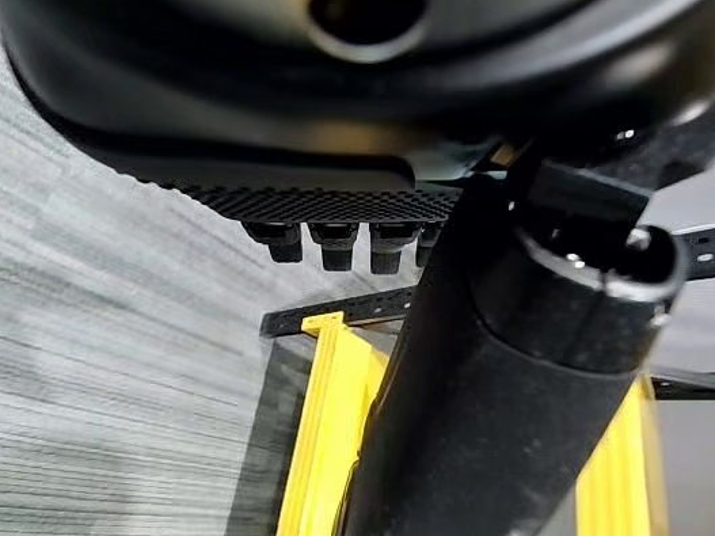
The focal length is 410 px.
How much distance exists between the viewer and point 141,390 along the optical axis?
1.926 ft

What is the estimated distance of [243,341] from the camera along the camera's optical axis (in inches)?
28.96

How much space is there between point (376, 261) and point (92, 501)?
1.910ft

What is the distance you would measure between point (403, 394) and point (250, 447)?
0.74 metres

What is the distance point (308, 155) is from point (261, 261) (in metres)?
0.76

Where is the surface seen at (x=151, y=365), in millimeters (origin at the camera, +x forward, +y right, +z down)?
(602, -309, 148)

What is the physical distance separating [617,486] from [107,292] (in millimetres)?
649

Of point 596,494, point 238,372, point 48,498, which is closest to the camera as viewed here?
point 596,494

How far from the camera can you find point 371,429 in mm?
77

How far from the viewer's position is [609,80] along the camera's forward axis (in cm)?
4.9

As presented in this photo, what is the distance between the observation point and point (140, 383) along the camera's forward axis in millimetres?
587

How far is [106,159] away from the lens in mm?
67

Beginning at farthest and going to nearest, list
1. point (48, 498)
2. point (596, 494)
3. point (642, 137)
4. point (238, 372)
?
point (238, 372), point (48, 498), point (596, 494), point (642, 137)

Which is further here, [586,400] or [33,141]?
[33,141]

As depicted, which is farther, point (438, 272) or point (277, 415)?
point (277, 415)

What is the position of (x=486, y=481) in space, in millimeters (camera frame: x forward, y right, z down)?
(66, 22, 36)

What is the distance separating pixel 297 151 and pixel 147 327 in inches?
25.04

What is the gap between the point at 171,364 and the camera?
62.7 centimetres

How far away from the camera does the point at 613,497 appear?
0.35 m

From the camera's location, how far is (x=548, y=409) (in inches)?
2.39

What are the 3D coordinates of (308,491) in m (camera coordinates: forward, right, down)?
(0.542, -0.070, 0.313)

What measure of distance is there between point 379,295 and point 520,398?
22.27 inches

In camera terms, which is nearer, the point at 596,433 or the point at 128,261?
the point at 596,433
